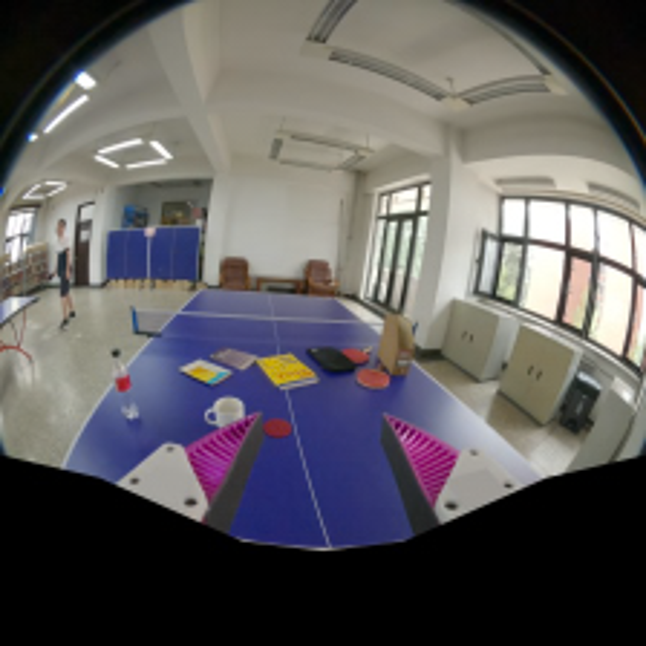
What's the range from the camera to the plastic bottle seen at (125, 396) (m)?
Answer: About 0.567 m
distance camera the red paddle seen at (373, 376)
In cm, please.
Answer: About 115.3 cm
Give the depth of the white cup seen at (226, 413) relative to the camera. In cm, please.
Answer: About 64.1 cm
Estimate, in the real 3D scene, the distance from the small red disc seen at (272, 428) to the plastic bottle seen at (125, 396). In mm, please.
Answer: About 494 mm
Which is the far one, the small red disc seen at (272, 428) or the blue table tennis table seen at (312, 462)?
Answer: The small red disc
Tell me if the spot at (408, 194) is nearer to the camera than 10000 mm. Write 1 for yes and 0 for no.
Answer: 1
